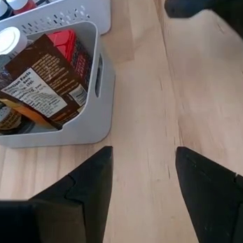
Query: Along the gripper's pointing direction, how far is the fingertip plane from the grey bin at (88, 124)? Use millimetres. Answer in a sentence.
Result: In the gripper's forward direction, the gap from the tips to the grey bin at (88, 124) measures 133mm.
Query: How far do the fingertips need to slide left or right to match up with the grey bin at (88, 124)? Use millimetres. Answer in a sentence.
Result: The left/right displacement of the grey bin at (88, 124) relative to the tool tip is 50mm left.
